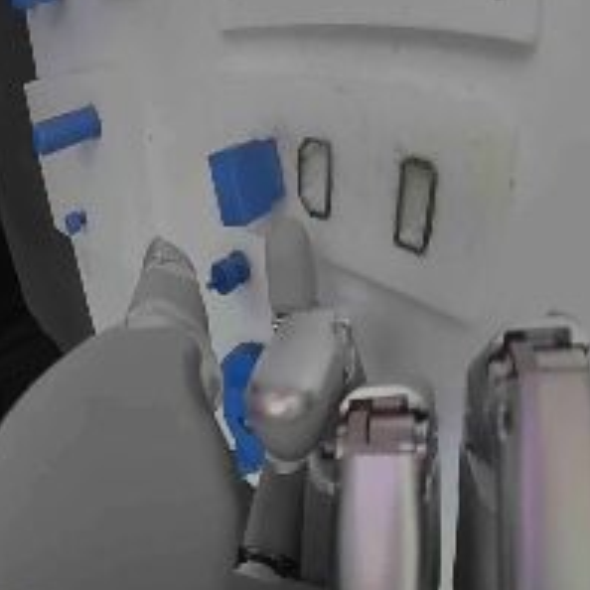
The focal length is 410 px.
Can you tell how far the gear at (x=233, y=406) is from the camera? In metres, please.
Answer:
0.213 metres, roughly.
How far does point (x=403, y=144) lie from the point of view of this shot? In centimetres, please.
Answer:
Somewhere near 11.6 centimetres.
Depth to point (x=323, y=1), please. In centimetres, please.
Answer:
Maybe 11.4 centimetres.
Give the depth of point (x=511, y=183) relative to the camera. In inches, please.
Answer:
Somewhere near 4.2 inches.
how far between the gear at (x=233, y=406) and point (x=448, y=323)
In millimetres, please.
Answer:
Straight line: 122 millimetres.
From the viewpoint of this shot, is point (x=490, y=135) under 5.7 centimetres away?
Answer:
No
